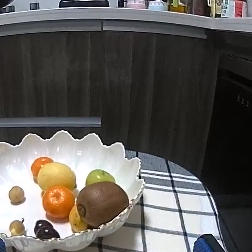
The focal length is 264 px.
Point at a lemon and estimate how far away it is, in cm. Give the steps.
Position in the image: (56, 175)
Opposite edges: (36, 177), (75, 174)
Span in pixels = √((75 - 36)² + (177 - 174)²) = 39 px
Actual span ≈ 6.2 cm
Depth = focal length · actual span / span in pixels = 264 · 6.2 / 39 = 42.0 cm
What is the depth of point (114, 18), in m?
0.747
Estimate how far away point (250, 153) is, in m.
0.625
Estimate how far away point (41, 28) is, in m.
0.781
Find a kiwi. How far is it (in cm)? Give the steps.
Position in the image: (103, 203)
Opposite edges: (81, 218), (119, 186)
Span in pixels = √((119 - 81)² + (218 - 186)²) = 50 px
Actual span ≈ 6.0 cm
Depth = focal length · actual span / span in pixels = 264 · 6.0 / 50 = 31.7 cm
